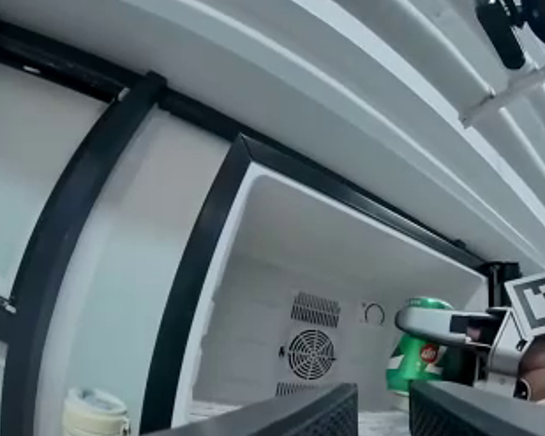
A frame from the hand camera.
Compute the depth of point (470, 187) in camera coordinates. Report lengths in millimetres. approx. 1109 millimetres
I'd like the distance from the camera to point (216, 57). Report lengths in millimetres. approx. 840 millimetres
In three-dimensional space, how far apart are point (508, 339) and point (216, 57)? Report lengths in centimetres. approx. 100.5 centimetres
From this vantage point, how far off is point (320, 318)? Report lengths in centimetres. approx. 42.8 centimetres
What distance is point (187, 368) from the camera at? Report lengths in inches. approx. 7.0 inches
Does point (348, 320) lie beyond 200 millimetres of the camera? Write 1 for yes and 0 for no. 1
